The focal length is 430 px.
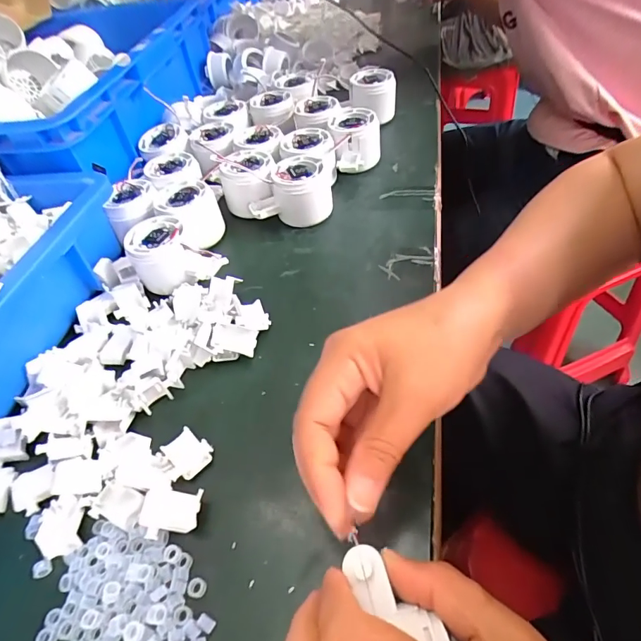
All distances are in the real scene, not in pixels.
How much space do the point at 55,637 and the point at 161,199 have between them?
13.53 inches

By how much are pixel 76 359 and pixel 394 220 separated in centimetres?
31.0

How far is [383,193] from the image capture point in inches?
18.47

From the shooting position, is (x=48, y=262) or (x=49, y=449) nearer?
(x=49, y=449)

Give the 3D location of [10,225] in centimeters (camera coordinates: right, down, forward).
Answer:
(-28.3, -8.7, 39.2)

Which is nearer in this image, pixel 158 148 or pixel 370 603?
pixel 370 603

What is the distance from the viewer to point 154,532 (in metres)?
0.248

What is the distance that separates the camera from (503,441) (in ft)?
1.386

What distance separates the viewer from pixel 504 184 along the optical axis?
0.905 meters

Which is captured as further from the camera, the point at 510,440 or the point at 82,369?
the point at 510,440

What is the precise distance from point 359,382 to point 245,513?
11.8cm

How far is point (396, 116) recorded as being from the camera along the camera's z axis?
588 mm

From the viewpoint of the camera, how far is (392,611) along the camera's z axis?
0.178m

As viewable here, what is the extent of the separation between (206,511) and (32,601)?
0.341 ft

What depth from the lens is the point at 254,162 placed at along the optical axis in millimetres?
446

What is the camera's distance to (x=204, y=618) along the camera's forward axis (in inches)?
8.80

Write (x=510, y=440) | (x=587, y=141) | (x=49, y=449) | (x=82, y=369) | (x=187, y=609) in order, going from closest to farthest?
(x=187, y=609), (x=49, y=449), (x=82, y=369), (x=510, y=440), (x=587, y=141)

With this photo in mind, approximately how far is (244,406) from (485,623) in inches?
7.79

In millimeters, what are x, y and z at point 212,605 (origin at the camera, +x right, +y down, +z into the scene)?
(-58, 152, 230)

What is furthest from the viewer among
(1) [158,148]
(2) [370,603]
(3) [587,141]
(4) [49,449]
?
(3) [587,141]

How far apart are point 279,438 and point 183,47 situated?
0.567 meters

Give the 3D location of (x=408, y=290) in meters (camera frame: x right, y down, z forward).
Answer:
(0.076, -0.026, 0.371)

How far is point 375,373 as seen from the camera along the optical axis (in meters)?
0.212
